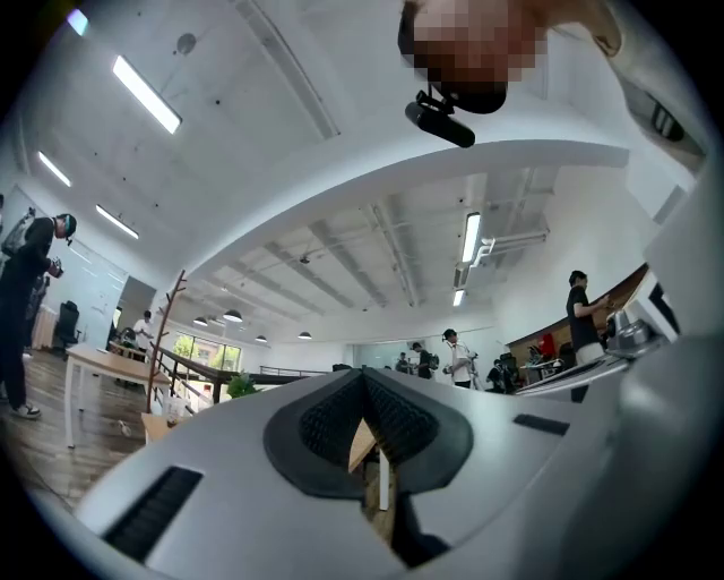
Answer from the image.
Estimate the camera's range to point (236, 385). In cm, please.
Somewhere near 71.8 cm.
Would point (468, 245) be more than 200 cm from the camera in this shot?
Yes
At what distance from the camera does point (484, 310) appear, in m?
Its depth is about 5.333 m.
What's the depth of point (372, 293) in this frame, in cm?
Looks like 560.4 cm.
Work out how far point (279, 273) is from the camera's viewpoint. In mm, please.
4899 mm.
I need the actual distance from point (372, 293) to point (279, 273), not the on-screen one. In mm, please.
It comes to 2998 mm.
